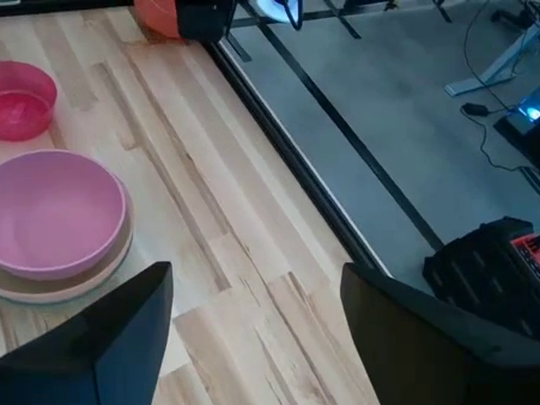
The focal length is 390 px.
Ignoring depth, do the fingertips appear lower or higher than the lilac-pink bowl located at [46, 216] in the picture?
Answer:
Lower.
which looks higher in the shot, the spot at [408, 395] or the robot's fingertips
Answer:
The robot's fingertips.
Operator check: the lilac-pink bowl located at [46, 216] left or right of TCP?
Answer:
Left.
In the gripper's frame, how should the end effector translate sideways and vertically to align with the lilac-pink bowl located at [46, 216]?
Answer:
Left by 21.4 centimeters, down by 10.1 centimeters.
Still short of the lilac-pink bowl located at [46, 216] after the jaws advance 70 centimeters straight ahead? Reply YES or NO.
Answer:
NO.
